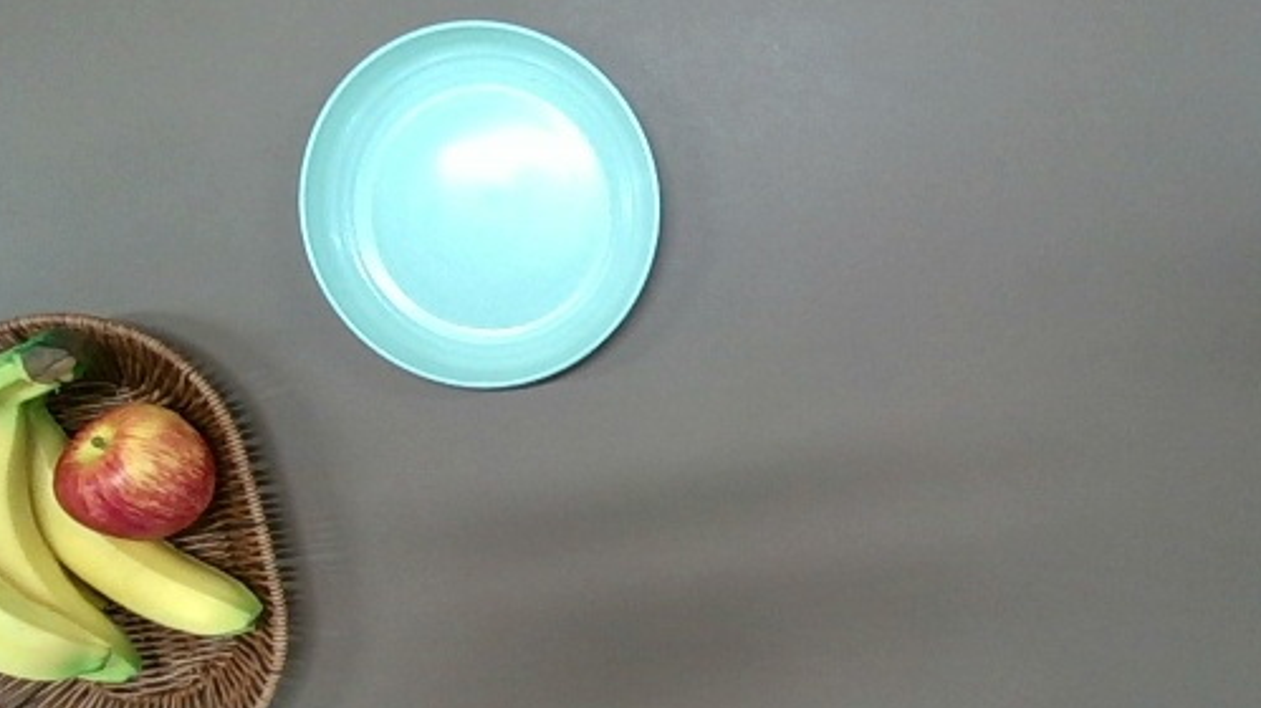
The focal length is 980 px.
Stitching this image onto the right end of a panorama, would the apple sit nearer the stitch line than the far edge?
yes
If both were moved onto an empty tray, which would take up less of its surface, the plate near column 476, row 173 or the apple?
the apple
